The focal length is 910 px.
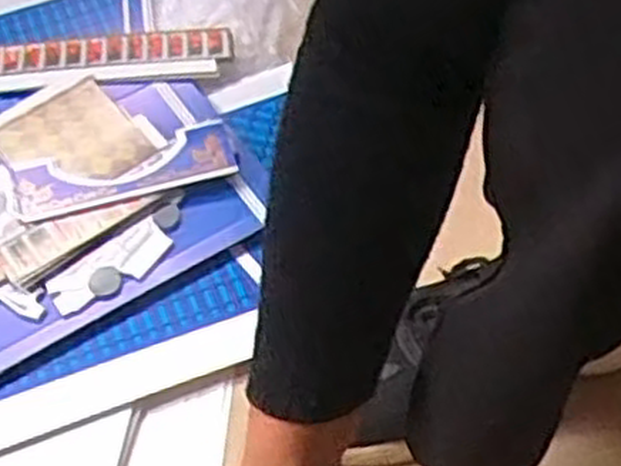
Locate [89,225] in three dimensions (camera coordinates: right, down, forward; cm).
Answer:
(-16.0, -0.5, 64.9)

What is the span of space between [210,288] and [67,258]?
104 mm

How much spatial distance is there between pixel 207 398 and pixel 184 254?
0.352 ft

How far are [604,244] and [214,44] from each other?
53.3 centimetres

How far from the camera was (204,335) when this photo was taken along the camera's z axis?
24.77 inches

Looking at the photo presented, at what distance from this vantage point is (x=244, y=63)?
76.5 cm

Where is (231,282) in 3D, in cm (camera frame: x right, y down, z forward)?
(-5.7, 3.6, 65.3)

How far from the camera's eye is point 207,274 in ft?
2.138

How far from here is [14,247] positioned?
0.637m

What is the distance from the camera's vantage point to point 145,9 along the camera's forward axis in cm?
78.5

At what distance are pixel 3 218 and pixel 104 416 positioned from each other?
0.170m

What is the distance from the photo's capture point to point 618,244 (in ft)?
0.880

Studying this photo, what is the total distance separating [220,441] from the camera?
0.596m

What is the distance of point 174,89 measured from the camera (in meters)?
0.733

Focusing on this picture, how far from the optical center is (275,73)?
769 mm

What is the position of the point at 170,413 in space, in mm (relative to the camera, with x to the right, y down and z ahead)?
(-94, 121, 603)

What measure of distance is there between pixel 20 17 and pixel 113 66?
0.106 m
